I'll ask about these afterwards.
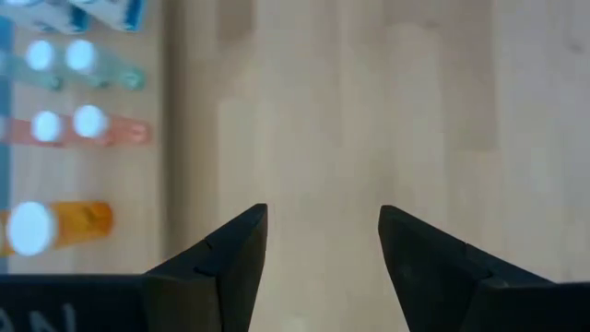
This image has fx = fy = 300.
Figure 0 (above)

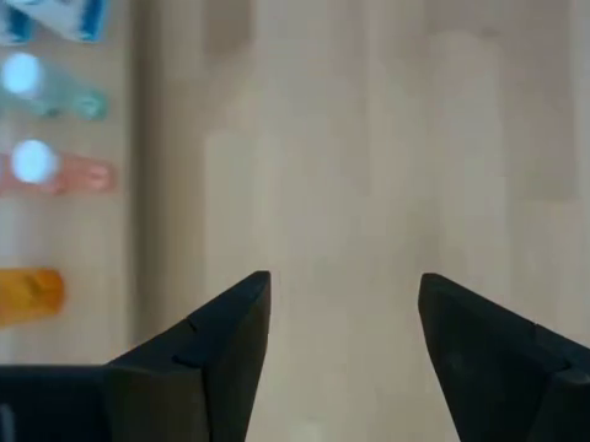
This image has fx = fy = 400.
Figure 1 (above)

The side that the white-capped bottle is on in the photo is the left.
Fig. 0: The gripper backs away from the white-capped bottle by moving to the right.
